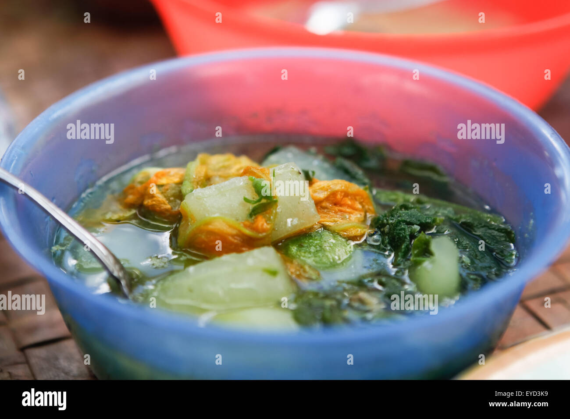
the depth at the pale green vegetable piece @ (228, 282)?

27.6 centimetres

